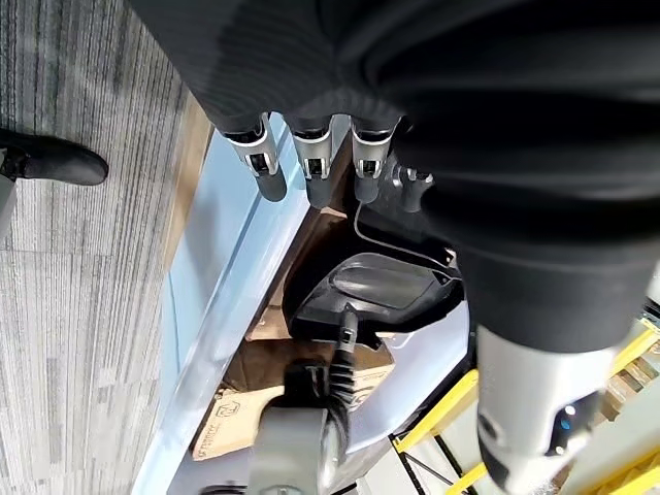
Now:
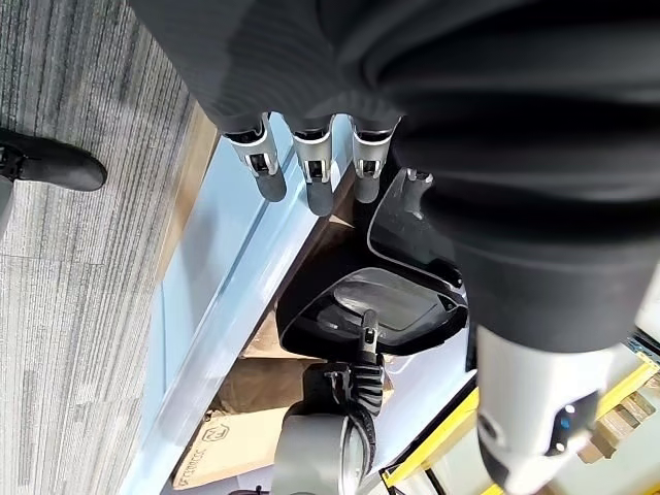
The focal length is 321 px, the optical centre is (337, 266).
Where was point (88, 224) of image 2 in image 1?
[94, 217]
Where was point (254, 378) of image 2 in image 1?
[261, 359]
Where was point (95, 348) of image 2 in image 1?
[112, 335]
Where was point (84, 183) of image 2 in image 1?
[86, 178]
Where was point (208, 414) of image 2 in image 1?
[220, 392]
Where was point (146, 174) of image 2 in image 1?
[147, 166]
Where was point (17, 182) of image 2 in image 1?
[21, 180]
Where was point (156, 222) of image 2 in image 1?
[159, 212]
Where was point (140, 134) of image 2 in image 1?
[137, 127]
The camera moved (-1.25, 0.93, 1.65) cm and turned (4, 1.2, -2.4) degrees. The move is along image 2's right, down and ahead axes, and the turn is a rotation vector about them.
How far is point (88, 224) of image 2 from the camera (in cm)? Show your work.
In image 1: (94, 217)
Lens distortion: small
Corrected for the turn = (94, 217) rotated by (-4, -1.2, 2.4) degrees = (87, 229)
Disparity in y = 229 - 224 = 5 px, too small to triangulate
Depth ≈ 64.2 cm
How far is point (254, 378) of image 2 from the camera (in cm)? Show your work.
In image 1: (261, 359)
Lens distortion: small
Corrected for the turn = (261, 359) rotated by (-4, -1.2, 2.4) degrees = (248, 381)
Disparity in x = 248 - 254 = -6 px, too small to triangulate
Depth ≈ 39.2 cm
